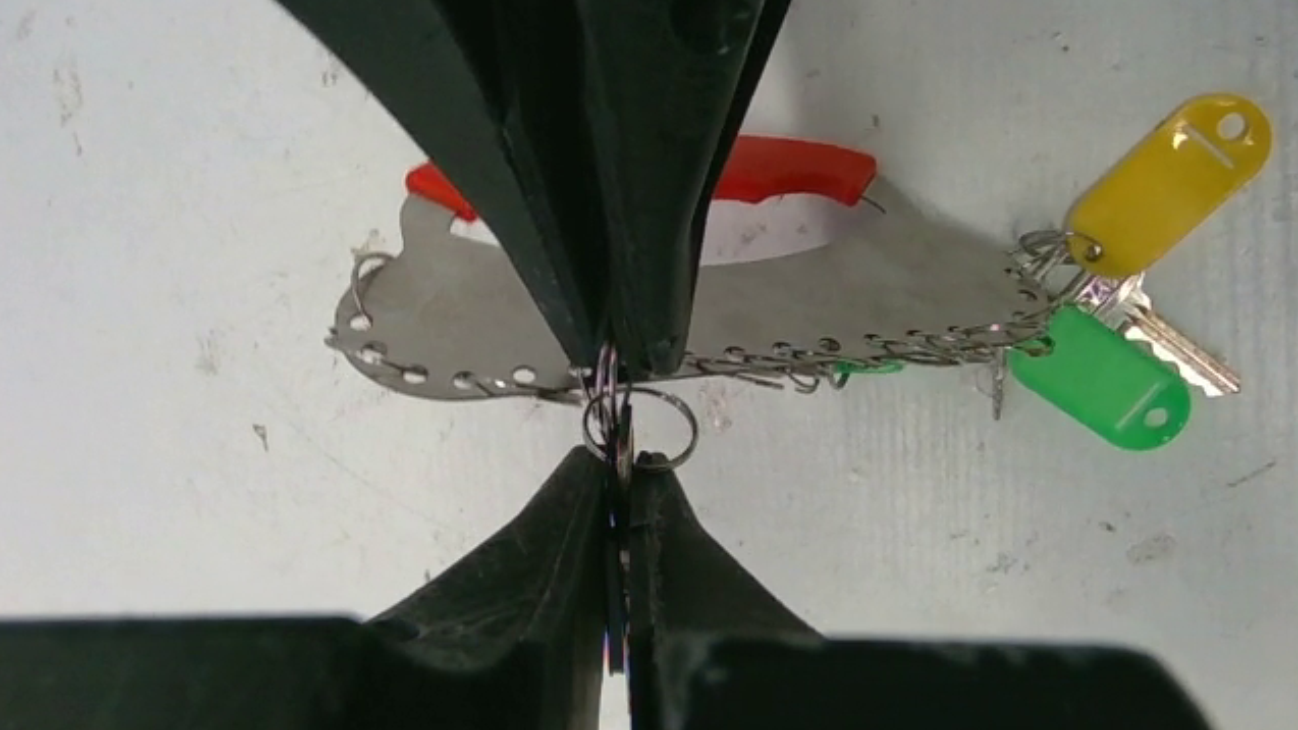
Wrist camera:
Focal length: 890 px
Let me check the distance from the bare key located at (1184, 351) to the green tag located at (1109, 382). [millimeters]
19 mm
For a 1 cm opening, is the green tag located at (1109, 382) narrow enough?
No
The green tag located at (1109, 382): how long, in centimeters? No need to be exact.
4 cm
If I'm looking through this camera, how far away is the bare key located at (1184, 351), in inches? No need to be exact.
8 in
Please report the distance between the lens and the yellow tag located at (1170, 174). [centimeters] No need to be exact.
20 cm
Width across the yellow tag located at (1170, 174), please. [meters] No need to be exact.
0.02 m
